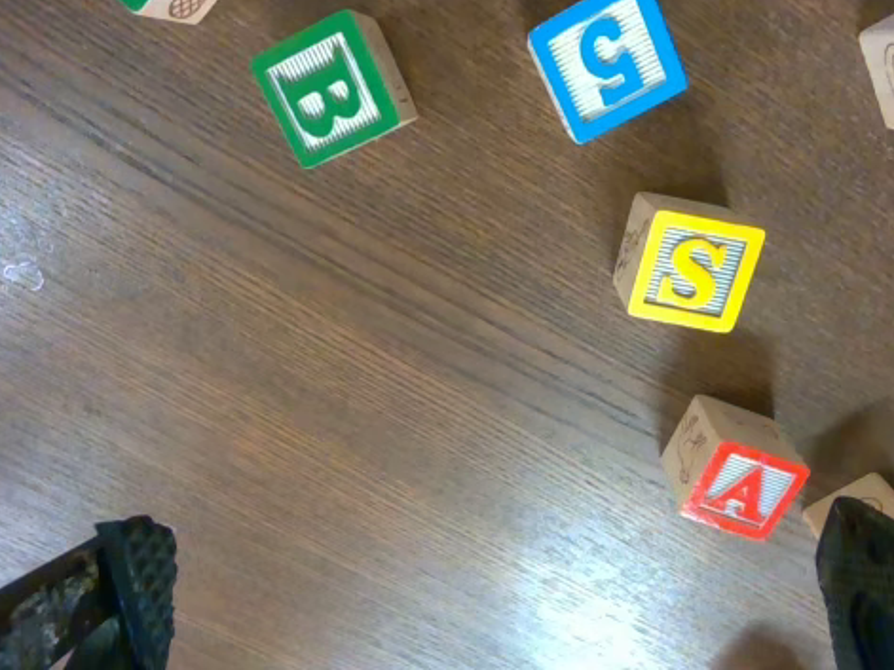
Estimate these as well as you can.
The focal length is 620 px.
<question>how far the yellow-faced block @ (689, 253) from gripper fingers
Use centimetres.</question>
<answer>approximately 10.4 centimeters</answer>
